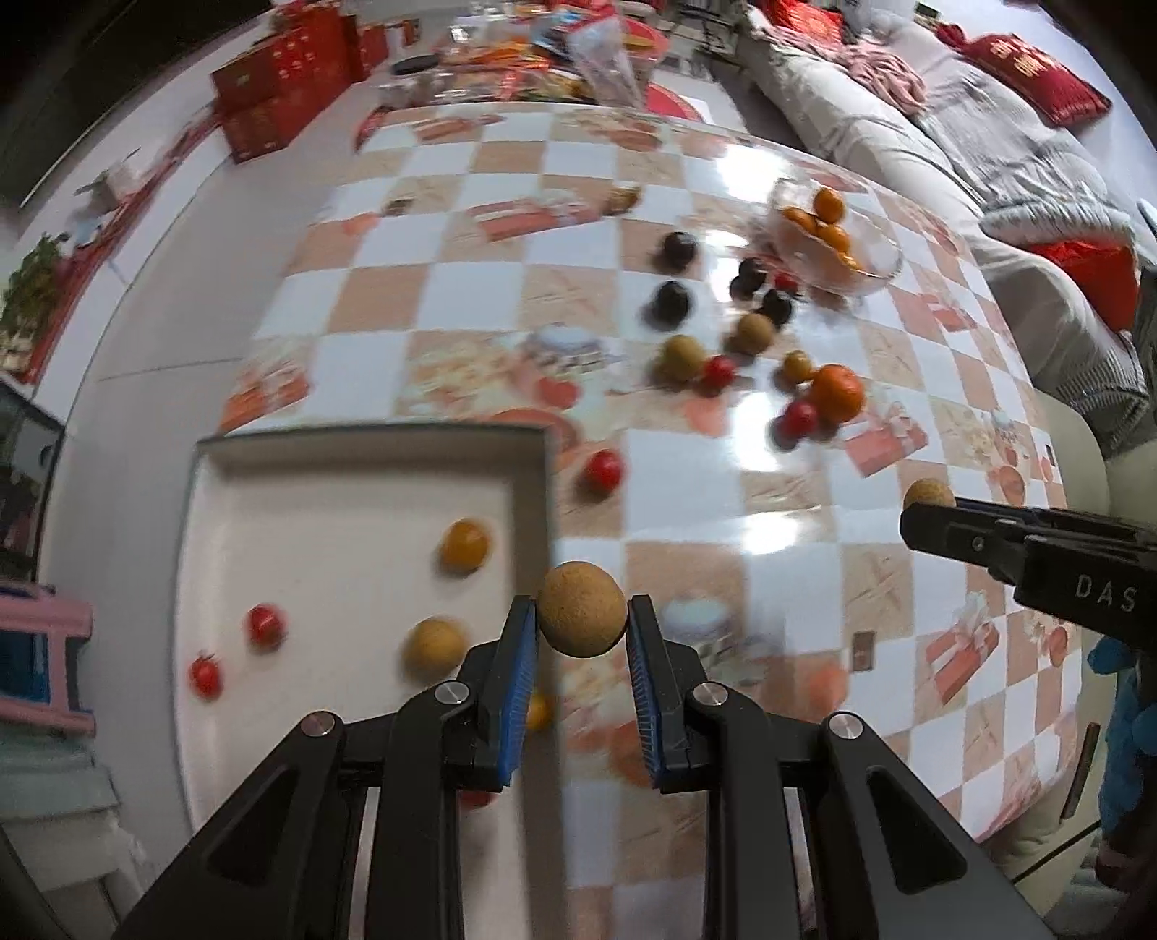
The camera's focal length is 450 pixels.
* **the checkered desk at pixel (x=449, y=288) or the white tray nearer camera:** The white tray
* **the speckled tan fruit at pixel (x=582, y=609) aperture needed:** 0.9 inches
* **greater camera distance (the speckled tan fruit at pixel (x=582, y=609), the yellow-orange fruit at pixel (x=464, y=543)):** The yellow-orange fruit
